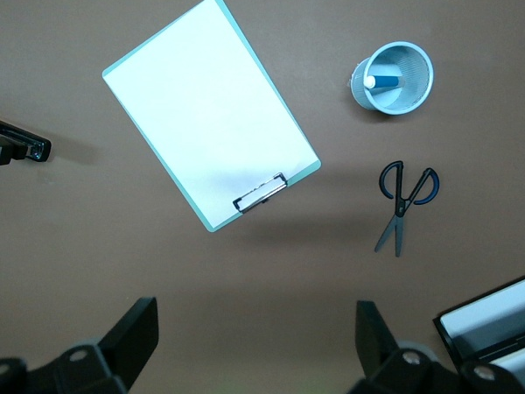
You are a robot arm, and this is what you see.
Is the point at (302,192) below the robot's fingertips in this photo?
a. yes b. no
b
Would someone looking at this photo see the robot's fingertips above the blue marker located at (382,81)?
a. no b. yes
a
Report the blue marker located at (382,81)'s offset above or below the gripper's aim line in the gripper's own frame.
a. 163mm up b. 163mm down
a
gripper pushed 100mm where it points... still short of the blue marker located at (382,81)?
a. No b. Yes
b
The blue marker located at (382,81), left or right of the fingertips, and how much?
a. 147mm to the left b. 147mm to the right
b
